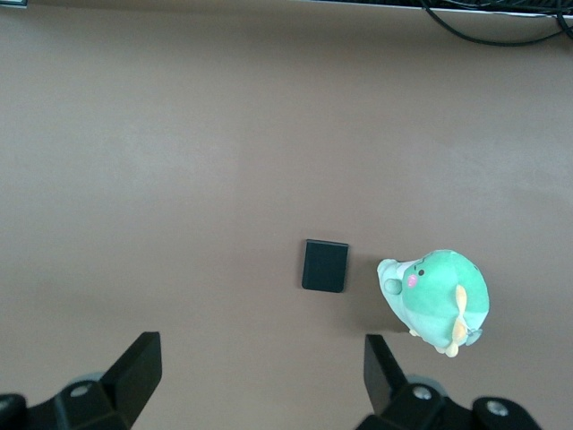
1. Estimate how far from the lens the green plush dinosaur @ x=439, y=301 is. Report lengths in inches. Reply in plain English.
About 16.5 inches.
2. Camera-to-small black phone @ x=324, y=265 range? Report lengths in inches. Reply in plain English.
23.4 inches from the camera.
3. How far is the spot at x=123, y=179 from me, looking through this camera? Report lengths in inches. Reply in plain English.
Depth: 23.9 inches.
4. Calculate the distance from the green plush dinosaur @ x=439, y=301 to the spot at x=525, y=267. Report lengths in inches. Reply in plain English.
approx 10.9 inches
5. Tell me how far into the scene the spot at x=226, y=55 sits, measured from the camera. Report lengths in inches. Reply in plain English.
The spot at x=226, y=55 sits about 23.3 inches away.
